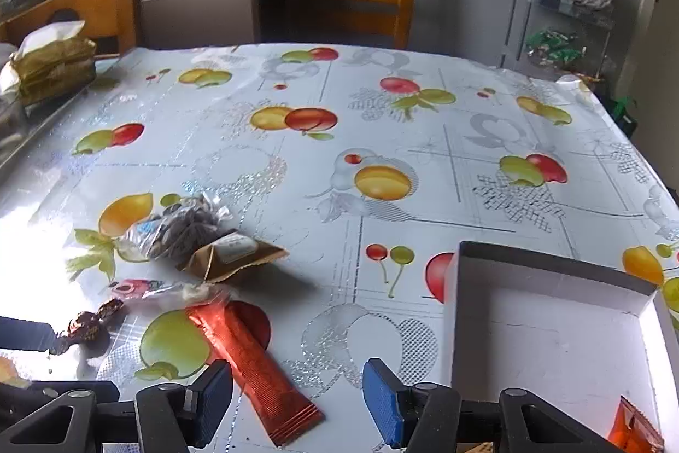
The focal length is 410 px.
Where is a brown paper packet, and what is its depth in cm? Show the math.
Position in the image: (235, 254)
Edge pixels: (188, 272), (266, 241)
Size in pixels = sqrt((266 - 188)**2 + (272 - 241)**2) = 84 px
True size ~ 6.2 cm
Distance from the camera = focal length * true size / size in pixels = 410 * 6.2 / 84 = 30.3 cm
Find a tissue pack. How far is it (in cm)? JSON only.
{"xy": [52, 65], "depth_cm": 50.5}
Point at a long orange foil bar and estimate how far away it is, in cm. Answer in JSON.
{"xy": [255, 369], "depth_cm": 24.5}
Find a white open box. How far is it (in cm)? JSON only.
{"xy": [558, 333], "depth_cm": 25.6}
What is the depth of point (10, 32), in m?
0.658
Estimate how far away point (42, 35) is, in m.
0.475
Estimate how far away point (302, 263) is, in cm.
31.5
